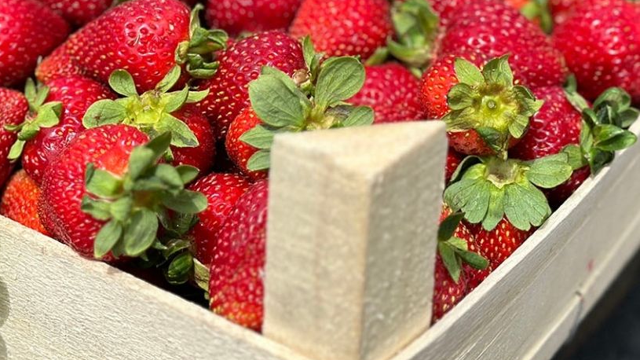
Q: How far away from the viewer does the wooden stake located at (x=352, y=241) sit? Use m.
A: It's 0.407 metres away.
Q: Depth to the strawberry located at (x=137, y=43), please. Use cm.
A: That's 49.8 centimetres.
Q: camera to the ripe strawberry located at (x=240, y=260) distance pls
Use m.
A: 0.450 metres, roughly.
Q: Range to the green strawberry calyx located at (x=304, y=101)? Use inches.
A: 18.1 inches, roughly.
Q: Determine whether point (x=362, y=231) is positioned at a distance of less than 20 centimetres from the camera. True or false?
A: False.
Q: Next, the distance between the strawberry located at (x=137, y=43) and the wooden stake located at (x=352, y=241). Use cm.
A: About 11.5 centimetres.
